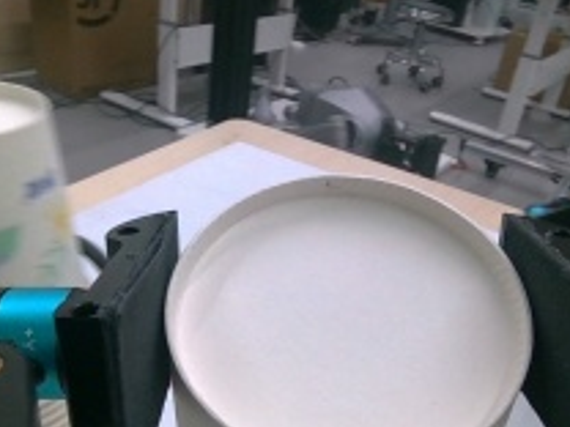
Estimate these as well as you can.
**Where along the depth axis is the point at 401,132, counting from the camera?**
about 2.33 metres

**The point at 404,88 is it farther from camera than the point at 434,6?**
no

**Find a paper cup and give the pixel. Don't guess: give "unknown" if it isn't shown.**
349,376

